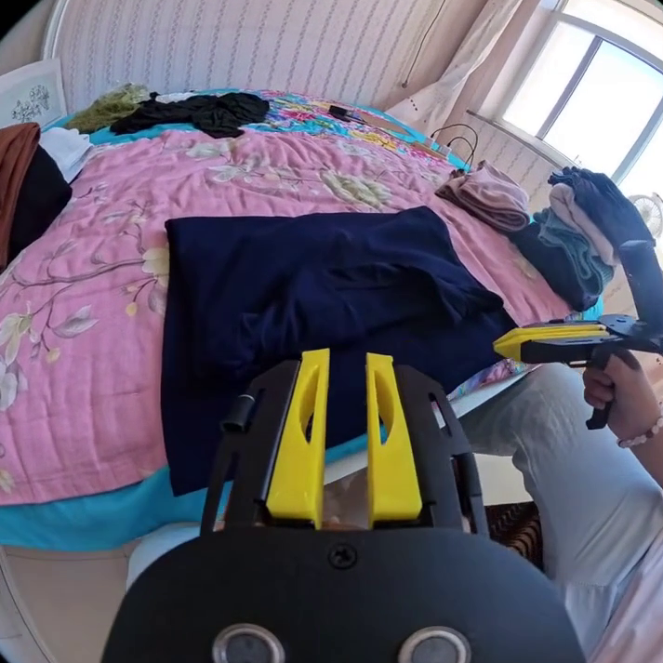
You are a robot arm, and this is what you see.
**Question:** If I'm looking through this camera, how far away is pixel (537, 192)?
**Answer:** Around 49.6 in

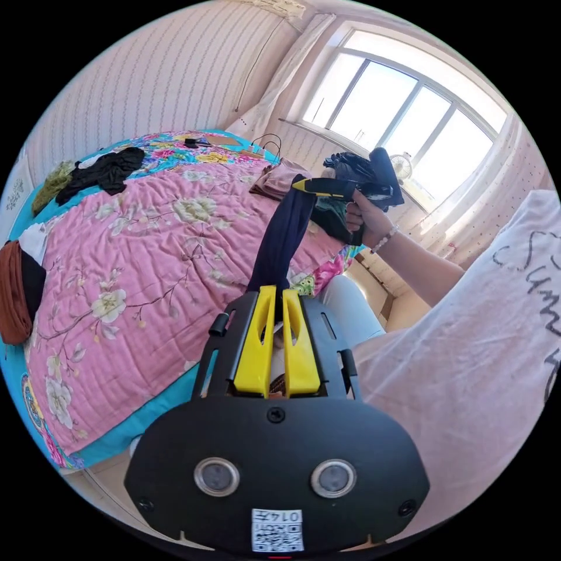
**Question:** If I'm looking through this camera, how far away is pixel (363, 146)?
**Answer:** Around 48.7 in

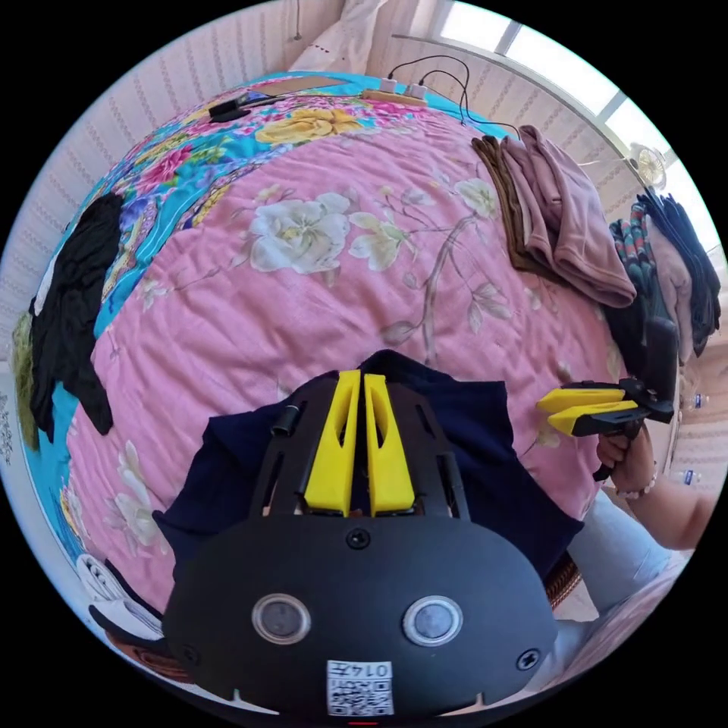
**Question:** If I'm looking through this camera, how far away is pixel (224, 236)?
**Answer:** Around 7.2 in

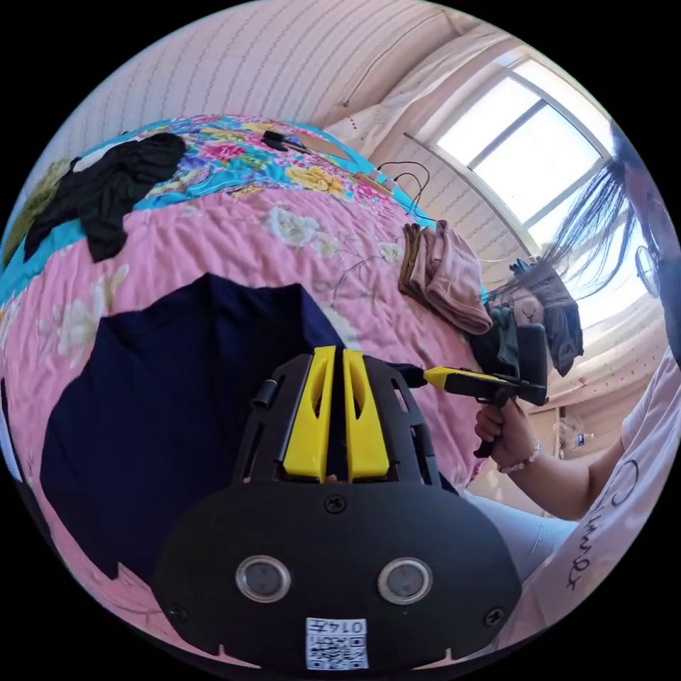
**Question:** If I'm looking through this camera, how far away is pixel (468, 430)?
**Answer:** Around 14.9 in

